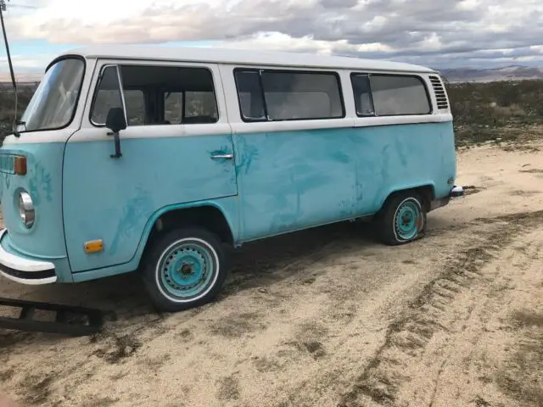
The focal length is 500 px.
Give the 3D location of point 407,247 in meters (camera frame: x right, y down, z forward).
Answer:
(1.70, 0.54, 6.27)

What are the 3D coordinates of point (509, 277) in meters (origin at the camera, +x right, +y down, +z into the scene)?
(2.41, 0.75, 5.11)

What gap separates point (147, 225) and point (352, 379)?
2.03 meters

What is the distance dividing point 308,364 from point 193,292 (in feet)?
4.77

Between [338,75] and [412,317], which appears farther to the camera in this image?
[338,75]

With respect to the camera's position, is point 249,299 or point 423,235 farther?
point 423,235

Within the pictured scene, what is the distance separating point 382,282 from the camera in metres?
5.05

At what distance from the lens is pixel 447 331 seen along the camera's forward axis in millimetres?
3992

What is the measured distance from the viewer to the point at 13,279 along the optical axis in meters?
3.95

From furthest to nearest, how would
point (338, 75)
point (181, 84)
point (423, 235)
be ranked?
point (423, 235), point (338, 75), point (181, 84)

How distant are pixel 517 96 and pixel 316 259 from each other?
29624 mm

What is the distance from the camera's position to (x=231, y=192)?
4582mm

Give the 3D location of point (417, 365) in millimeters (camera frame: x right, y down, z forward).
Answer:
(1011, 1123, 3500)

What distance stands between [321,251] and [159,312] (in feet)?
7.84

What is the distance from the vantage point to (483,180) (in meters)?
10.7

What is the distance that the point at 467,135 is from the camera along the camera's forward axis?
58.5 ft

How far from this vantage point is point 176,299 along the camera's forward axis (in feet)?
14.7

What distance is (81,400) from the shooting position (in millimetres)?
3217

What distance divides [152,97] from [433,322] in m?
3.06

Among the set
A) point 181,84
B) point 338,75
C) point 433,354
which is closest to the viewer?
point 433,354

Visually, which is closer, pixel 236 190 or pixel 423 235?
pixel 236 190

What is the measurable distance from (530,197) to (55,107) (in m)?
7.97

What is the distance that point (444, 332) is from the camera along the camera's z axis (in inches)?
156
